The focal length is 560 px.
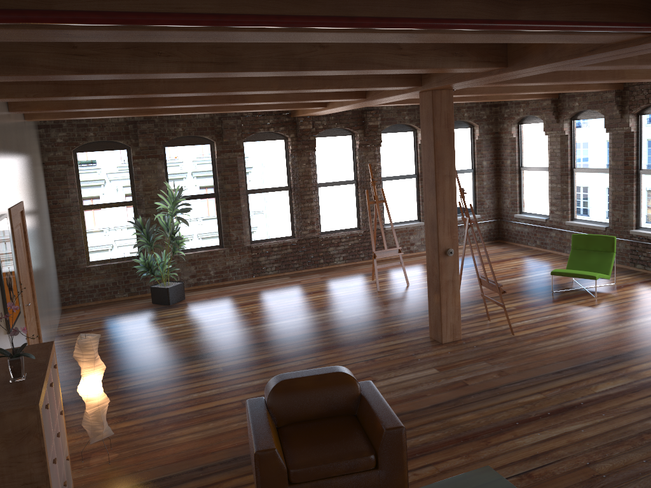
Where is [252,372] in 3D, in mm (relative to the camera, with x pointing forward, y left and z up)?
(6462, 842, -1776)

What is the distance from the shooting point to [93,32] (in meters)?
2.56

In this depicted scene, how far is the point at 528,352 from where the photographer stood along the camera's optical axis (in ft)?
21.3

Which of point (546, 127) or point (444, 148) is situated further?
point (546, 127)

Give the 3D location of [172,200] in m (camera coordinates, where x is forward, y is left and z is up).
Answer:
(9.57, 2.60, 0.30)

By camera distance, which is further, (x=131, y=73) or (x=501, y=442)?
(x=501, y=442)

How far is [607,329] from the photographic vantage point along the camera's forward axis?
7.08m

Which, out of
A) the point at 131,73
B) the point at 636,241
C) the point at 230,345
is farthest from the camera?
the point at 636,241

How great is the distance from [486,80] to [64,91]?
4.10m

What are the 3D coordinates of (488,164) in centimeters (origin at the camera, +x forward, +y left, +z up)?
(1282, -371, 122)

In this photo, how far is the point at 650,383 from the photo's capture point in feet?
18.2

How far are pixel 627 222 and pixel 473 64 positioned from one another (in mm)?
6501

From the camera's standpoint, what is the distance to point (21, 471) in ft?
10.4

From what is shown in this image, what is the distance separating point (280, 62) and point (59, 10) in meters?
2.56

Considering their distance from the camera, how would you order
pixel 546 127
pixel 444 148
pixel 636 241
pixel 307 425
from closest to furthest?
pixel 307 425, pixel 444 148, pixel 636 241, pixel 546 127

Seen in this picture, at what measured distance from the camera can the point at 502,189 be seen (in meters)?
12.9

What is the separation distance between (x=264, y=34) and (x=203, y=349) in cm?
532

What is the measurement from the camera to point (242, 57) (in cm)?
423

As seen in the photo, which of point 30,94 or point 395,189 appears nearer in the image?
point 30,94

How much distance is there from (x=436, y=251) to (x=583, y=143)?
5.67 m

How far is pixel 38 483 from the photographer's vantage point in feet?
10.5

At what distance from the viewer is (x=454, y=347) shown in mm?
6821

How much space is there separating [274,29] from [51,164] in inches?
312
